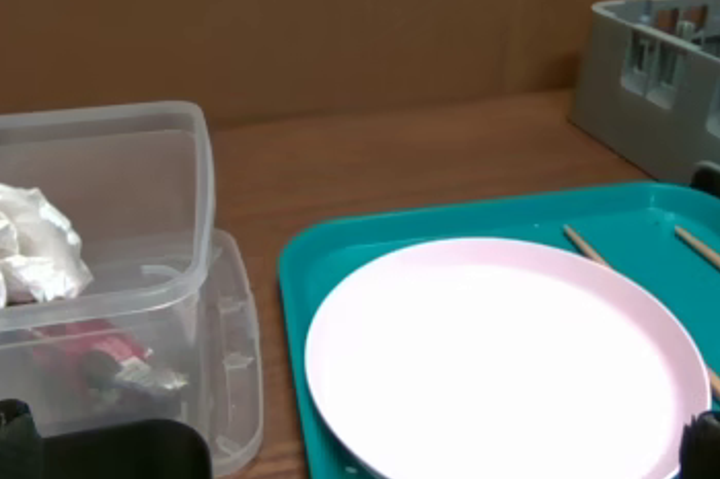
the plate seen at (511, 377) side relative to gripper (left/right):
right
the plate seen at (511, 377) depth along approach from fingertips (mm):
186
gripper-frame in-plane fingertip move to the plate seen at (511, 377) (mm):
72 to the right, 149 down
